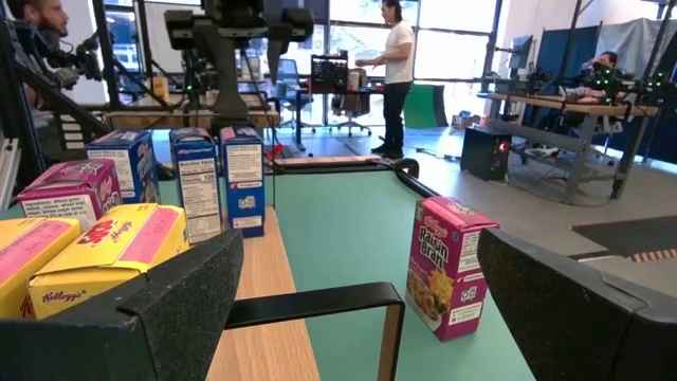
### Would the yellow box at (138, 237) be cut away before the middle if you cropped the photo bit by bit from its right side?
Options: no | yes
no

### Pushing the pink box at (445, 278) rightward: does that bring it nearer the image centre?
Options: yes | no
no

